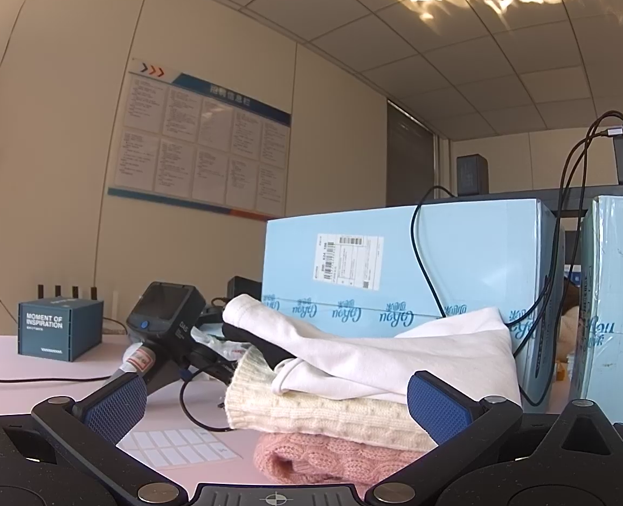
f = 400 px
<question>How far is the point at (400, 103) from me, looking through this camera?</question>
<answer>3580 mm</answer>
<question>Which is at a greater distance from the camera, the point at (504, 296) or the point at (92, 297)?</question>
<answer>the point at (92, 297)</answer>
<question>If you stretched a string from the point at (92, 297) straight to the point at (380, 226), how long would it be?</question>
<answer>1612 mm</answer>
<question>Which is farther out, the point at (515, 255) or the point at (113, 61)?</question>
<answer>the point at (113, 61)</answer>
<question>Determine whether the point at (2, 448) is located at a distance greater than 100 mm from the camera. Write 1 for yes and 0 for no.</question>
<answer>0</answer>
